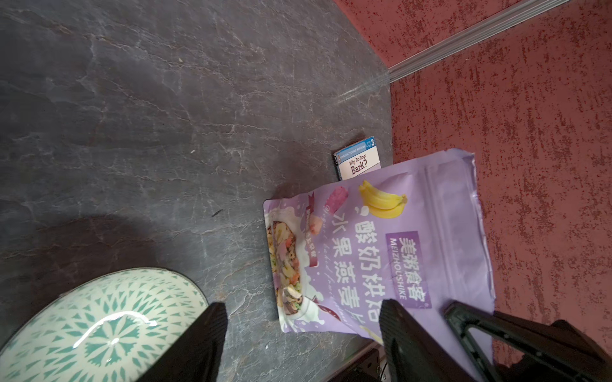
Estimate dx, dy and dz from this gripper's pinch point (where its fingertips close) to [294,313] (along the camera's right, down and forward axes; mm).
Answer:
(-11, 85, 156)

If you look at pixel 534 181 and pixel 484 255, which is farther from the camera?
pixel 534 181

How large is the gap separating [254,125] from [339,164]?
0.19 meters

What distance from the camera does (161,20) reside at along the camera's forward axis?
230 millimetres

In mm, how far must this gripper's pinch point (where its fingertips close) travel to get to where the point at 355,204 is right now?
124

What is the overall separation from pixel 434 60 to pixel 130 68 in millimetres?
772

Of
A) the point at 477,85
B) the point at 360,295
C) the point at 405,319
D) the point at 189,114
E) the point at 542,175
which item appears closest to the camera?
the point at 405,319

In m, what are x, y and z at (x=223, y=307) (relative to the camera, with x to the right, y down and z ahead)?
(-0.035, 0.049, 0.094)

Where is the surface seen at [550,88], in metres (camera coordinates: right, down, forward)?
(0.559, -0.215, 0.486)

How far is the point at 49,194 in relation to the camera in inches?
6.42

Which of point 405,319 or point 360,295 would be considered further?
point 360,295

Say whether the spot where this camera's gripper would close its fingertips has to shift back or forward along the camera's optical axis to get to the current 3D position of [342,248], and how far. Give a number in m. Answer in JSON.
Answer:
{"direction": "forward", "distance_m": 0.111}

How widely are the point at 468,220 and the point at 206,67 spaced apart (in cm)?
30.7

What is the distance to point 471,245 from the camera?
0.16 metres

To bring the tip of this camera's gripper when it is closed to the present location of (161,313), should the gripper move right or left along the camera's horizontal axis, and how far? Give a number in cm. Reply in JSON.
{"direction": "left", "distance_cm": 12.7}

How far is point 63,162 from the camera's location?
0.17 m

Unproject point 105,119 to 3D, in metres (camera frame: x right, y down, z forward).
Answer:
(-0.175, -0.059, 0.191)

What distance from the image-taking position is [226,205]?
0.26 metres

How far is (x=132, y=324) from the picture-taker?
0.595ft

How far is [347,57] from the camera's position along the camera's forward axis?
514 mm

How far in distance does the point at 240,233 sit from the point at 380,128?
0.50 meters

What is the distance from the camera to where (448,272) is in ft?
0.54

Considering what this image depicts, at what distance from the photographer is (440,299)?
0.17 meters

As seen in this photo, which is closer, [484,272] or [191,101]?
[484,272]

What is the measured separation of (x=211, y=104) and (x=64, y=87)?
0.12m

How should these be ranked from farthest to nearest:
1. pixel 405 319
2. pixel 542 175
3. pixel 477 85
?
1. pixel 477 85
2. pixel 542 175
3. pixel 405 319

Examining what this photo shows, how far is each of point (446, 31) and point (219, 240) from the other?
0.77m
